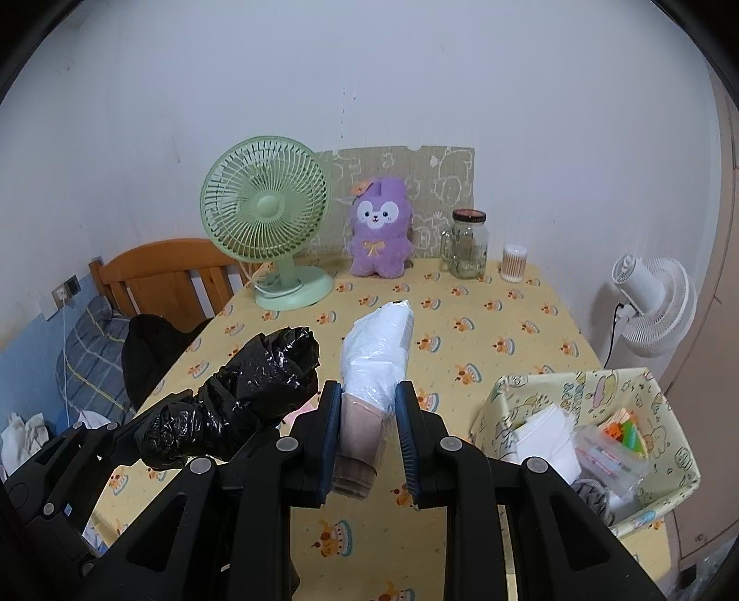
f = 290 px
Splitting the picture with one vertical line so the plush toy and the green desk fan land on different sides, which side gets the green desk fan: right or left?
1: right
2: left
2
Moving the green desk fan only sideways to close the gap with the plush toy, does it go left or right?
1: left
2: right
2
If a second camera were placed far out along the first camera's view direction, facing back at it, which object would it see as closer, the plush toy or the green desk fan?
1: the plush toy
2: the green desk fan
1
A laser rangefinder at the camera fires one pulse that strikes both the green desk fan and the plush toy. Does the reflection off the green desk fan come back earlier?
1: no
2: yes
2
Of the left or right border of the picture, which does the white cloth seen at <545, 437> sit nearer to?
1: right
2: left
1
Which thirds line could the white cloth seen at <545, 437> reach without crossing the centre of the frame: left or right?
1: right
2: left
1
